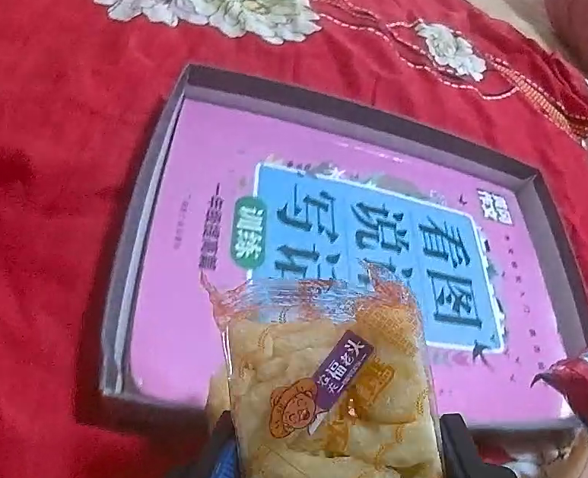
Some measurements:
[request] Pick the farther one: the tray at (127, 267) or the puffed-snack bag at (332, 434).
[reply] the tray
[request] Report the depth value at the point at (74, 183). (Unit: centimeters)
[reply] approx. 24.5 cm
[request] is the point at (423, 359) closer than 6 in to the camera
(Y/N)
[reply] Y
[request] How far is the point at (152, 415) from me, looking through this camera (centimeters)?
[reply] approx. 18.1 cm
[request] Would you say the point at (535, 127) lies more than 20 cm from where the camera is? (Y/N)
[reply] Y
